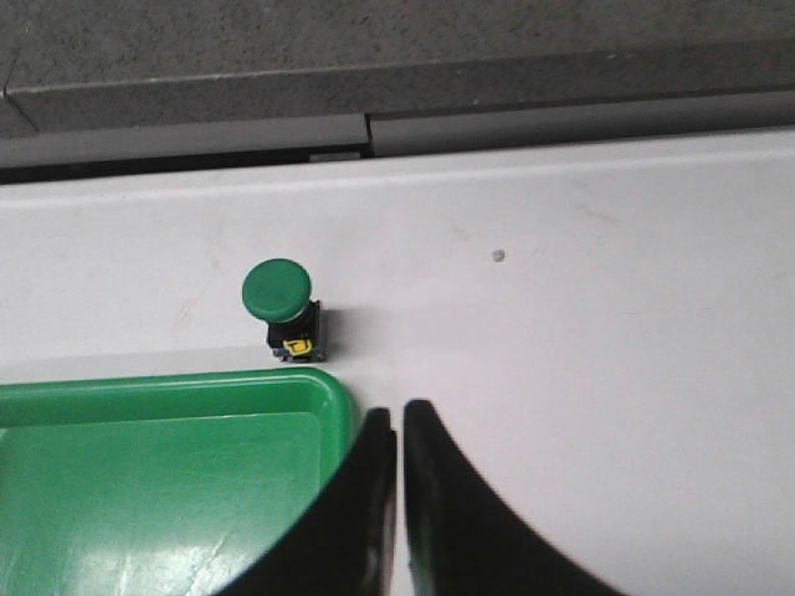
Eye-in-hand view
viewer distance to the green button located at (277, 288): 13.1 in
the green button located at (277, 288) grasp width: 1.4 in
